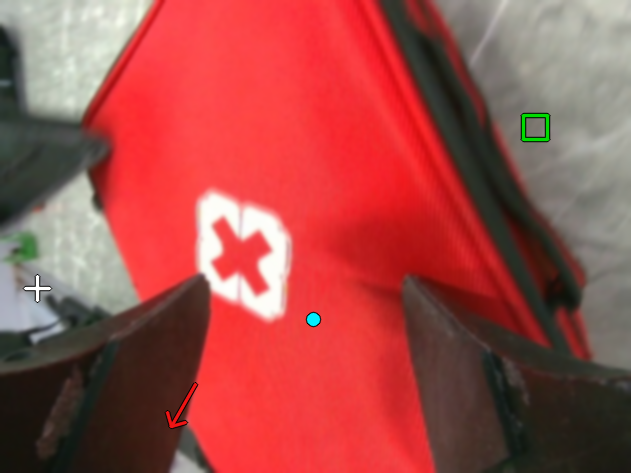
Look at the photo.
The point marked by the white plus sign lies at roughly 655 millimeters from the camera.
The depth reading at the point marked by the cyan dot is 175 millimeters.
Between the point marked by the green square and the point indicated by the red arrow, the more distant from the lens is the point marked by the green square.
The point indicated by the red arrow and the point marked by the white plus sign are 681 millimeters apart.
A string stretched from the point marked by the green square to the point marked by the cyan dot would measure 136 millimeters.
